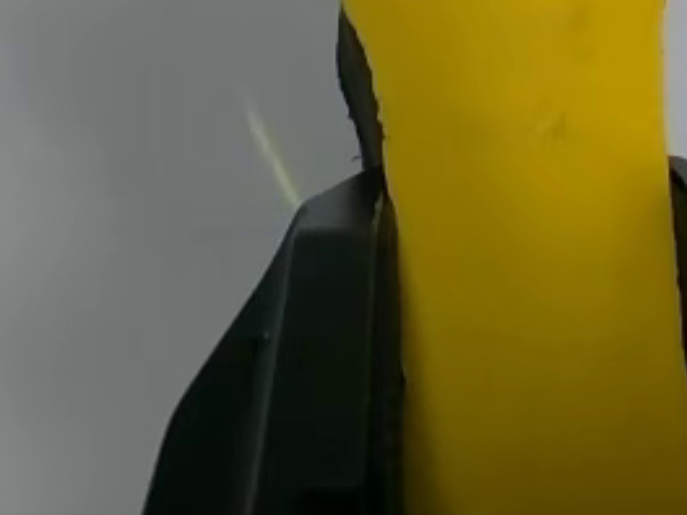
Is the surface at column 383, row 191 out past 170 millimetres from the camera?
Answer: no
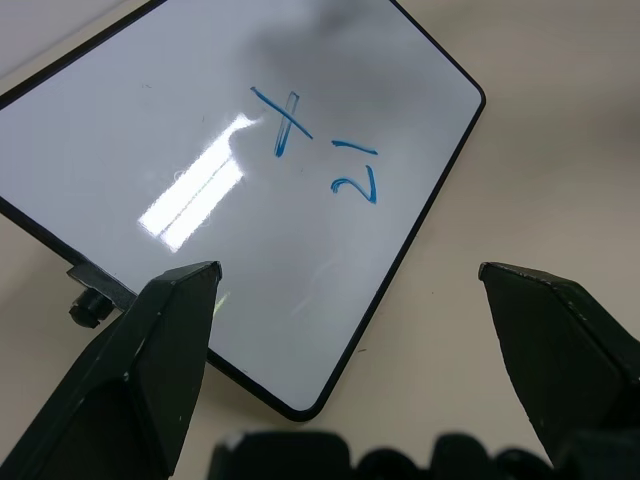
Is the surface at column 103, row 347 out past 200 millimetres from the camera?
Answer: no
